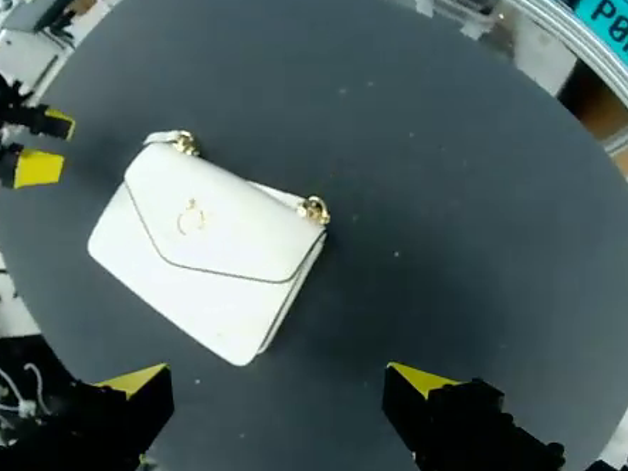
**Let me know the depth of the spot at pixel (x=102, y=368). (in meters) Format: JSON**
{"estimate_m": 0.275}

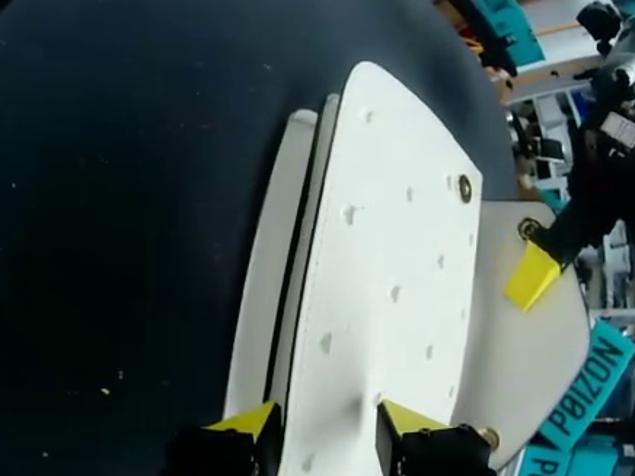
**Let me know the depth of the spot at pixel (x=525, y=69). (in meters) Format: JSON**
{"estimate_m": 2.323}

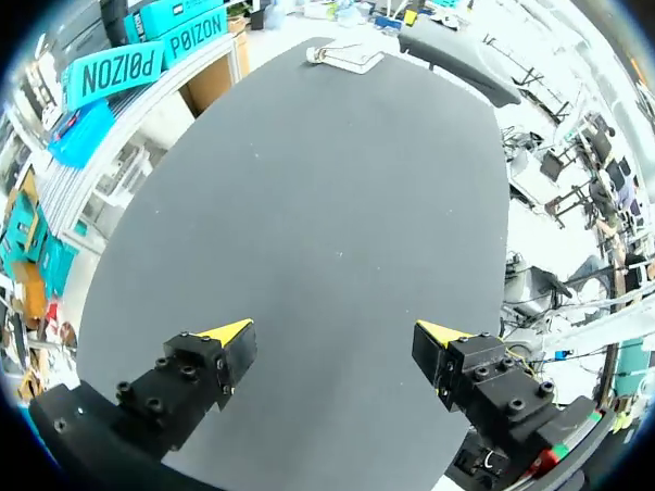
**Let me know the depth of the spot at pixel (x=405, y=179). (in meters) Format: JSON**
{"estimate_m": 0.376}

